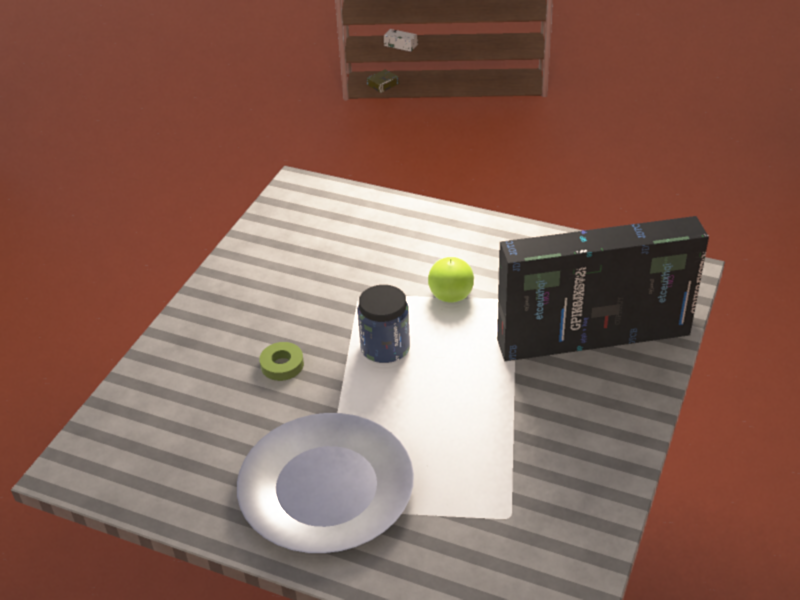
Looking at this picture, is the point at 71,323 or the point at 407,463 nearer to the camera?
the point at 407,463

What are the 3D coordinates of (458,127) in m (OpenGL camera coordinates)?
(0.191, 0.564, -3.575)

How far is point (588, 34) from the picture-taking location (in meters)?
4.004

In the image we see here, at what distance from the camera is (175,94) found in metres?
3.798

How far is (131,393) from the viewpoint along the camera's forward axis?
5.716ft

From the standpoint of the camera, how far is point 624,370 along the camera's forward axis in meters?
1.739

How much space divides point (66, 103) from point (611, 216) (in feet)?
6.292

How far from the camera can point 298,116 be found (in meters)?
3.662

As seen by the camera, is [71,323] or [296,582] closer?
[296,582]

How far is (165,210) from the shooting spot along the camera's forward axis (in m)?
3.297

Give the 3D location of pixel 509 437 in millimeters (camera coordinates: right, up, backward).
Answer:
(165, -207, -1643)

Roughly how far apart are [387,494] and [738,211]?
6.518 ft

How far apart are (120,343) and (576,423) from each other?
157.2 cm

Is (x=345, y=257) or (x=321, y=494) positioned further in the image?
(x=345, y=257)

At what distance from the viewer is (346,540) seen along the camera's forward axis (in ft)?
4.912

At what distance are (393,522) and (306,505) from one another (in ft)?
0.437

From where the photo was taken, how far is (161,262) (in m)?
3.113
